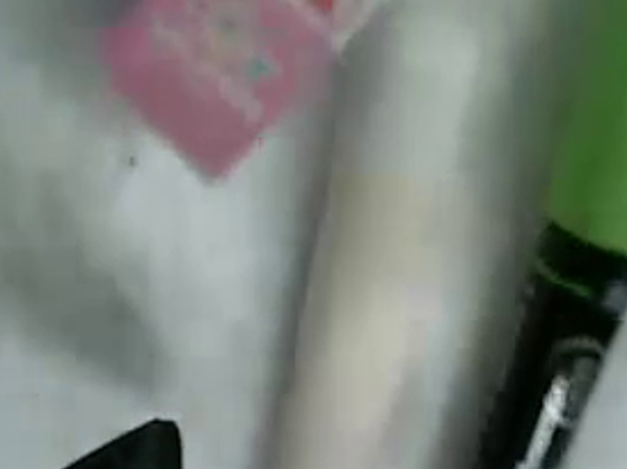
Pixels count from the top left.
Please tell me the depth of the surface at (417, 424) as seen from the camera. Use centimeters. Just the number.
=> 13.9
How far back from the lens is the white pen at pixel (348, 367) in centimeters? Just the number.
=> 13.0
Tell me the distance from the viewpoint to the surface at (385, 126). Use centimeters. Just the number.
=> 11.8
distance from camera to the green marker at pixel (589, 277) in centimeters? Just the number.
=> 12.1
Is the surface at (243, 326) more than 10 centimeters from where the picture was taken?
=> Yes
